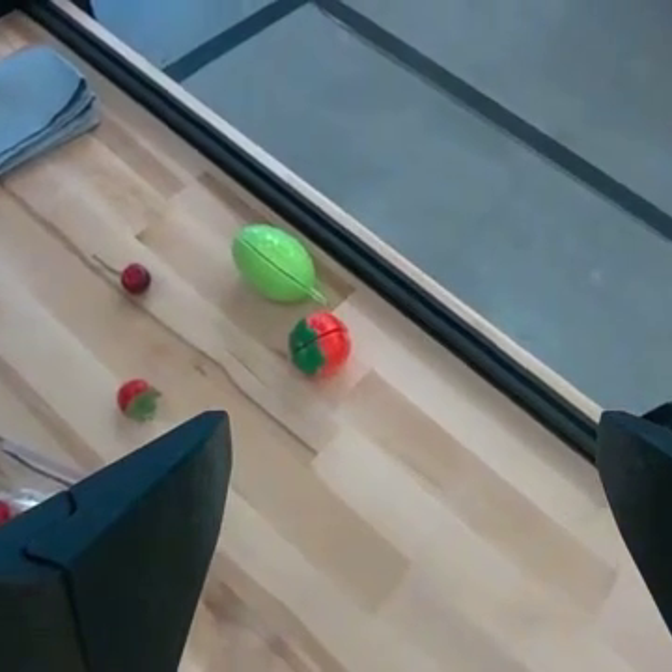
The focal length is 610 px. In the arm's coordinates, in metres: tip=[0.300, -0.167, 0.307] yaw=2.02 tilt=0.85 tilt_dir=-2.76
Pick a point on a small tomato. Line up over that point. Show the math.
Small tomato: at (318, 344)
Where the gripper would land: (354, 593)
Gap right in the picture ~ -0.030 m
Gap up in the picture ~ 0.155 m
Picture right, in the arm's axes = (cos(yaw), sin(yaw)) = (cos(2.02), sin(2.02)) = (-0.434, 0.901)
Picture up, in the arm's axes = (-sin(yaw), cos(yaw)) = (-0.901, -0.434)
Move = gap right * picture right + gap up * picture up = -0.030 * (-0.434, 0.901) + 0.155 * (-0.901, -0.434) = (-0.127, -0.094) m
Goal = tip + move = (0.300, -0.167) + (-0.127, -0.094) = (0.173, -0.261) m
Distance to move = sqrt((-0.127)**2 + (-0.094)**2) = 0.158 m
Lined up before the move (within 0.02 m)? 0.158 >= 0.02, so no
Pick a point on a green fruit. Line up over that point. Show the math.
Green fruit: at (273, 262)
Where the gripper would land: (354, 593)
Gap right in the picture ~ -0.064 m
Gap up in the picture ~ 0.221 m
Picture right, in the arm's axes = (cos(yaw), sin(yaw)) = (cos(2.02), sin(2.02)) = (-0.434, 0.901)
Picture up, in the arm's axes = (-sin(yaw), cos(yaw)) = (-0.901, -0.434)
Move = gap right * picture right + gap up * picture up = -0.064 * (-0.434, 0.901) + 0.221 * (-0.901, -0.434) = (-0.171, -0.154) m
Goal = tip + move = (0.300, -0.167) + (-0.171, -0.154) = (0.129, -0.321) m
Distance to move = sqrt((-0.171)**2 + (-0.154)**2) = 0.230 m
Lined up before the move (within 0.02 m)? 0.230 >= 0.02, so no
